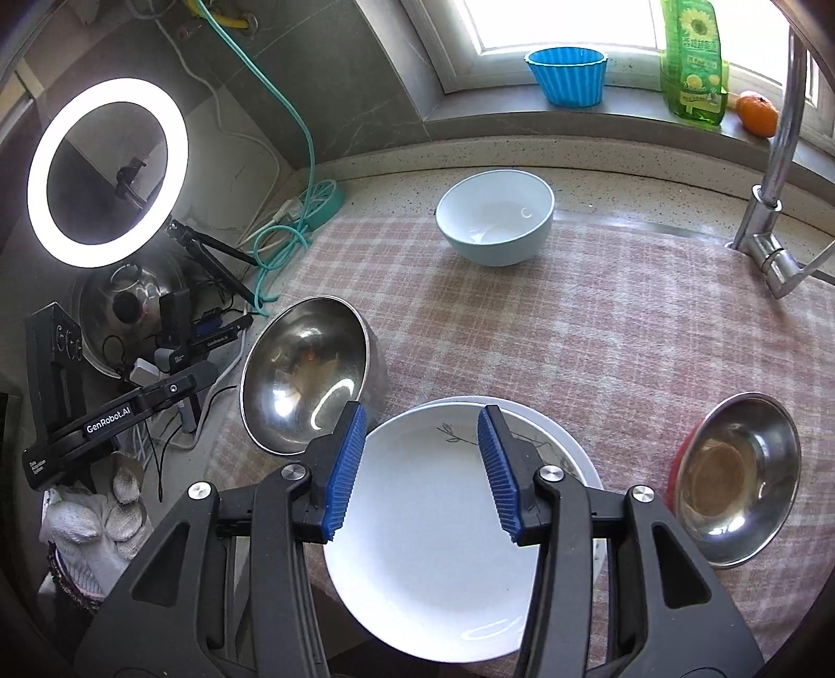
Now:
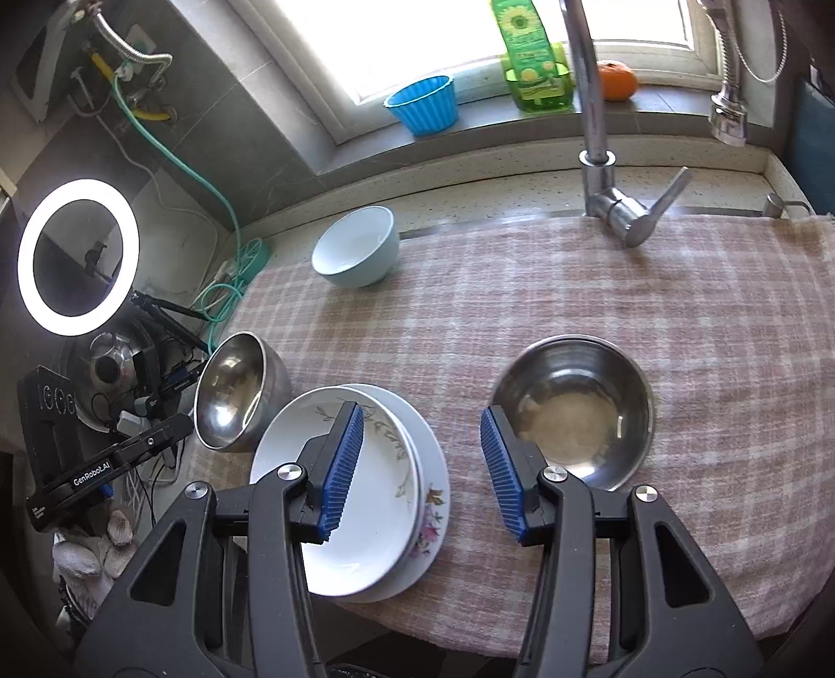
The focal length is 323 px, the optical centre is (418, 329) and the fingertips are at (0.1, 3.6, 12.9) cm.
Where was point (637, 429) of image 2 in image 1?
[780, 490]
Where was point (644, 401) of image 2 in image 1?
[791, 464]
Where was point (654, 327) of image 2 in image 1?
[785, 387]
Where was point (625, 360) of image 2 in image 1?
[783, 420]
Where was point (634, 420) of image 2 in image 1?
[778, 481]
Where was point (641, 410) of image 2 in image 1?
[784, 472]
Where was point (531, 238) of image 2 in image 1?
[688, 259]
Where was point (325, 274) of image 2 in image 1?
[458, 241]
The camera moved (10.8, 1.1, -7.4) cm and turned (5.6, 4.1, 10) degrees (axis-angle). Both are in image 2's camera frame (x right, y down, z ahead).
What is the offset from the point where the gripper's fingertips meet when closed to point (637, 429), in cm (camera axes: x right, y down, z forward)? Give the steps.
Same point in image 1: (780, 490)
Lens distortion: too large to triangulate
Depth ≈ 16.1 cm
Right of the camera ≈ 13.7 cm
Down from the camera ≈ 6.2 cm
Offset = (right, down, depth) - fingertips = (13.7, 6.2, 16.1) - (0.1, 3.6, 12.9) = (13.6, 2.6, 3.2) cm
Is that point where the fingertips would close? no
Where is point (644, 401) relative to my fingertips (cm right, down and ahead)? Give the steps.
Same point in image 1: (791, 464)
Lens distortion: too large to triangulate
Depth ≈ 15.9 cm
Right of the camera ≈ 13.9 cm
Down from the camera ≈ 4.4 cm
Offset = (right, down, depth) - fingertips = (13.9, 4.4, 15.9) - (0.1, 3.6, 12.9) = (13.8, 0.8, 3.0) cm
Is that point where the fingertips would close? no
